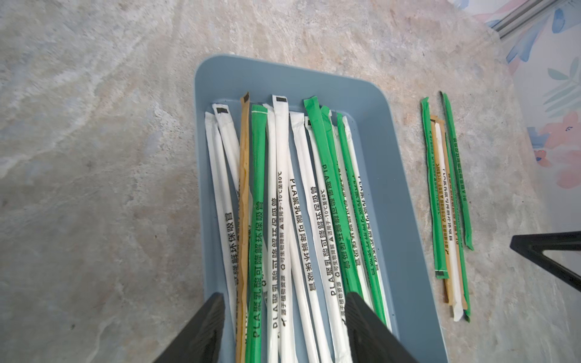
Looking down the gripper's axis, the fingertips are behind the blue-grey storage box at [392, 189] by 12 cm.
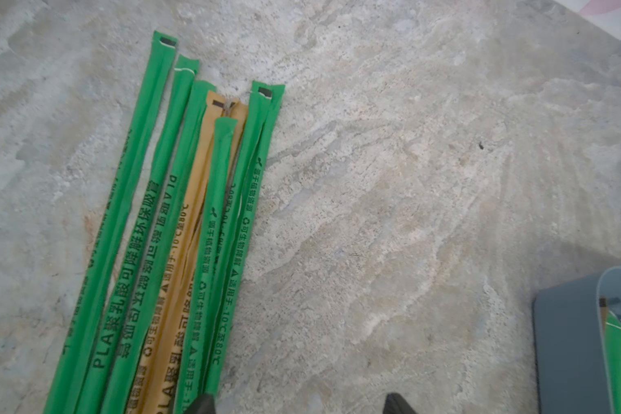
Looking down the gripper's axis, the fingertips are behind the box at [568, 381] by 5 cm.
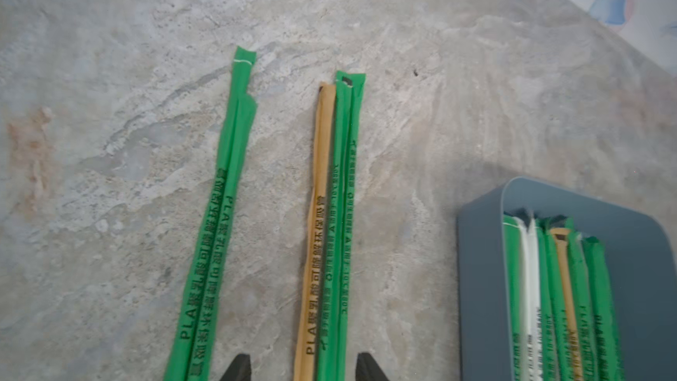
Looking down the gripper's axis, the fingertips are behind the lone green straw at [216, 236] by 6 cm.
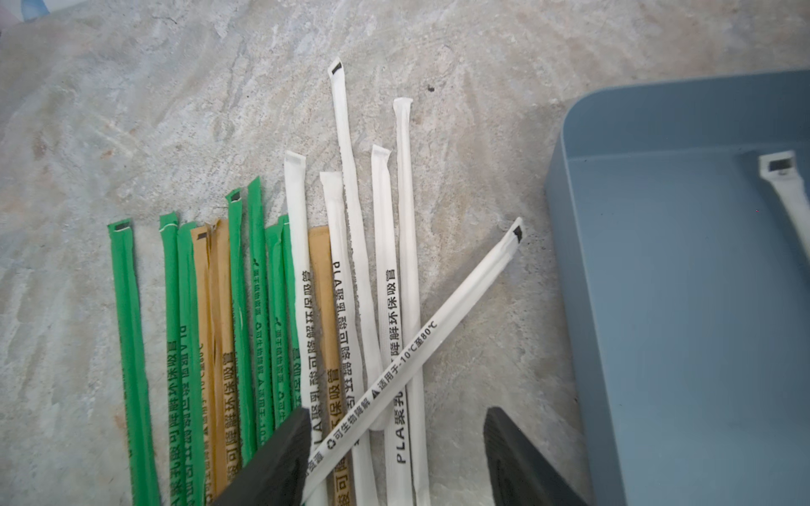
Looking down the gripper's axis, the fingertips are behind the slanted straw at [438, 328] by 5 cm.
